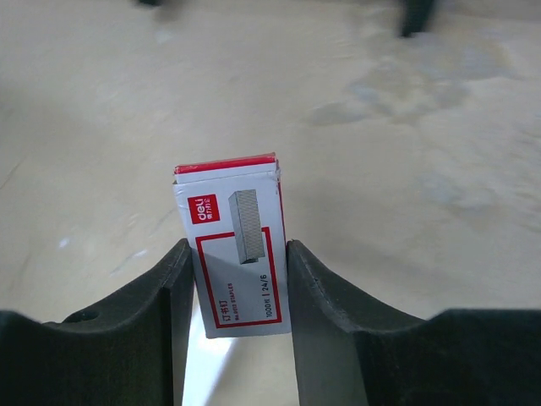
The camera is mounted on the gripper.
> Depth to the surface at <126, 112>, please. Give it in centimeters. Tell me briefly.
Estimated at 23.0 cm.
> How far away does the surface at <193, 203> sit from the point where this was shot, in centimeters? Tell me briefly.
Around 12.6 cm.
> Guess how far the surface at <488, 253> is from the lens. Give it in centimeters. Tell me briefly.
Roughly 22.9 cm from the viewpoint.
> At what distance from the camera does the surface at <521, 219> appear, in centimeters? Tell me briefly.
It's roughly 22.7 cm from the lens.
